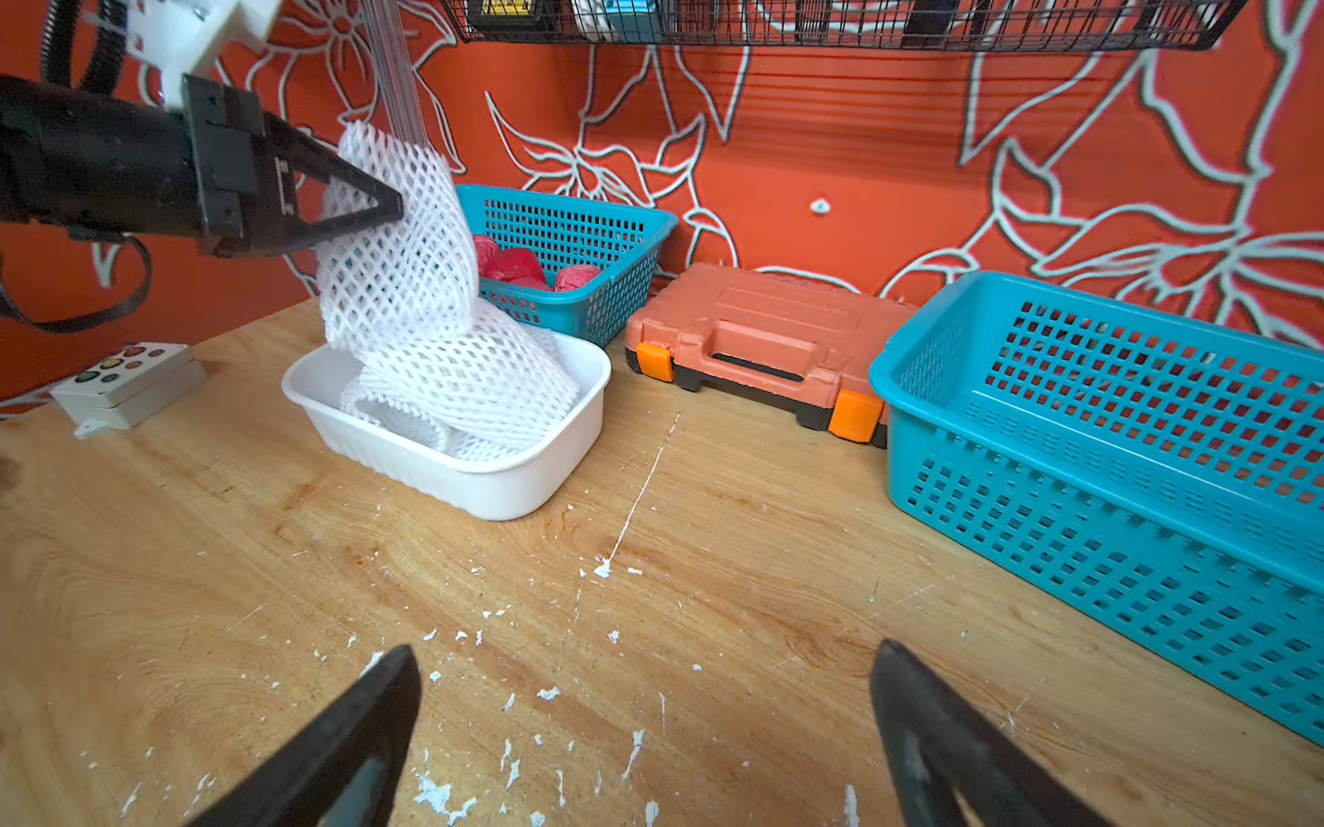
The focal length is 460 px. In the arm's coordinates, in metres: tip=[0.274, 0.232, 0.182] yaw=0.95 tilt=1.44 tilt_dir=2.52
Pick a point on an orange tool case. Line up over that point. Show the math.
Orange tool case: at (779, 340)
Going straight down, the gripper lands: below the picture
Error right in the picture: about 0.120 m
Error up in the picture: about 0.343 m
Picture right, in the arm's axes = (cos(yaw), sin(yaw)) = (cos(0.95), sin(0.95)) = (0.582, 0.813)
Picture up, in the arm's axes = (-sin(yaw), cos(yaw)) = (-0.813, 0.582)
Move = error right * picture right + error up * picture up = 0.120 * (0.582, 0.813) + 0.343 * (-0.813, 0.582) = (-0.209, 0.297) m
Target = tip + move = (0.274, 0.232) + (-0.209, 0.297) = (0.065, 0.529) m
Distance to move = sqrt((-0.209)^2 + 0.297^2) = 0.363 m
Lined up already (within 0.02 m)? 0.363 >= 0.02, so no
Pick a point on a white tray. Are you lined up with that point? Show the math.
White tray: at (498, 489)
Going straight down, the gripper lands: below the picture
Error right in the picture: about -0.101 m
Error up in the picture: about 0.175 m
Picture right, in the arm's axes = (cos(yaw), sin(yaw)) = (cos(0.95), sin(0.95)) = (0.582, 0.813)
Picture up, in the arm's axes = (-sin(yaw), cos(yaw)) = (-0.813, 0.582)
Move = error right * picture right + error up * picture up = -0.101 * (0.582, 0.813) + 0.175 * (-0.813, 0.582) = (-0.201, 0.020) m
Target = tip + move = (0.274, 0.232) + (-0.201, 0.020) = (0.073, 0.252) m
Distance to move = sqrt((-0.201)^2 + 0.020^2) = 0.202 m
Lined up (within 0.02 m)? 0.202 >= 0.02, so no
